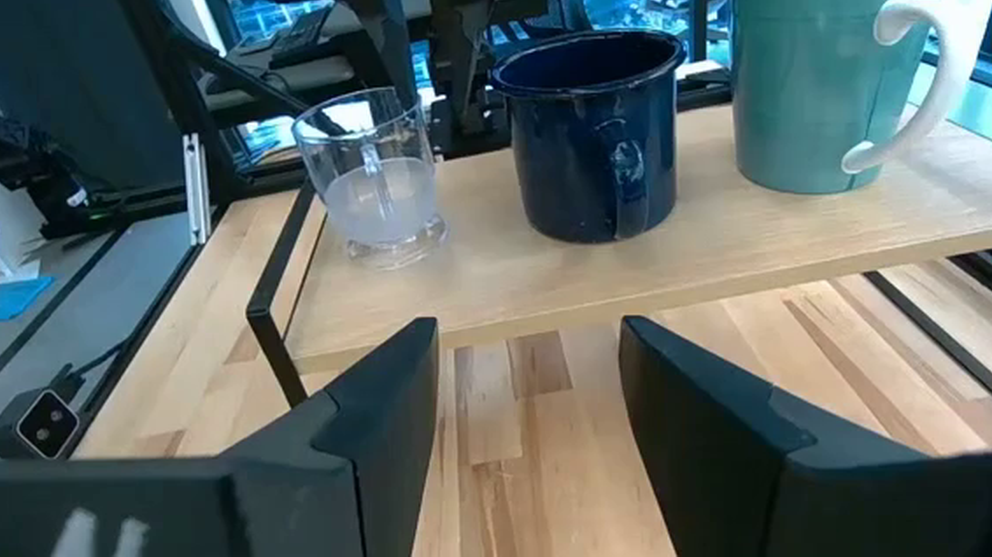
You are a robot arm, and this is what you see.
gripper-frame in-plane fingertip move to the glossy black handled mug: right by 0.049 m and up by 0.007 m
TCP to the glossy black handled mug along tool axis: 0.171 m
